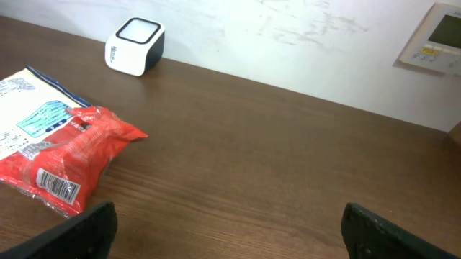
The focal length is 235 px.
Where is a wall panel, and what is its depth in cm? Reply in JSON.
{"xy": [434, 36], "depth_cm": 49.7}
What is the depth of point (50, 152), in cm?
23.1
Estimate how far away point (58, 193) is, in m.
0.229
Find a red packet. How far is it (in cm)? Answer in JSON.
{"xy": [68, 155], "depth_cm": 23.2}
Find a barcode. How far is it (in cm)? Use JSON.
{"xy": [58, 185], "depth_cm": 22.7}
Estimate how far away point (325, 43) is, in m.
0.545
